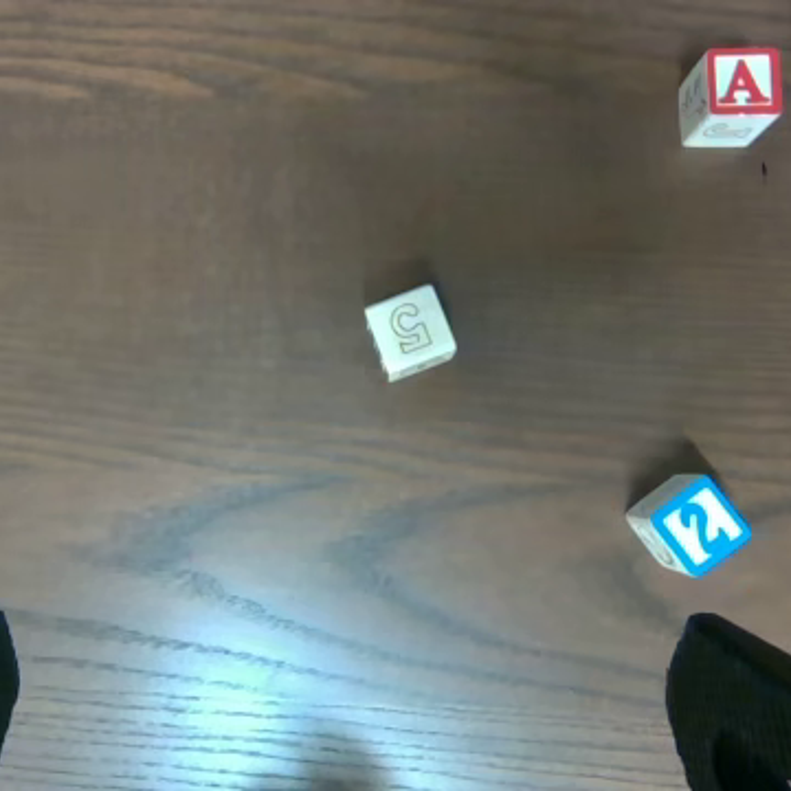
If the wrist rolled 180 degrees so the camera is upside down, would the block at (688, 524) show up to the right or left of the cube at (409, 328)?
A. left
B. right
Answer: A
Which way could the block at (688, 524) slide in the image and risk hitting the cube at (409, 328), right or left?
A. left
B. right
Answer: A
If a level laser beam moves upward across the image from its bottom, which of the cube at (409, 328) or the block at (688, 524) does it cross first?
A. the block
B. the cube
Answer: A
